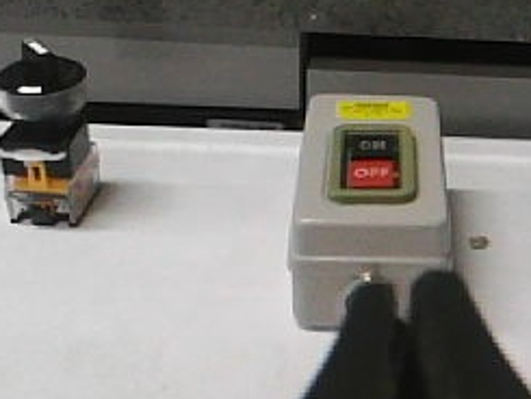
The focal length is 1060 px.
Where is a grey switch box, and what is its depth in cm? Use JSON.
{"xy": [369, 191], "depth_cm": 39.1}
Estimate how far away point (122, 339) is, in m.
0.391
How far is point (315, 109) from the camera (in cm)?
45.6
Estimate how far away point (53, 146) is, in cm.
43.5
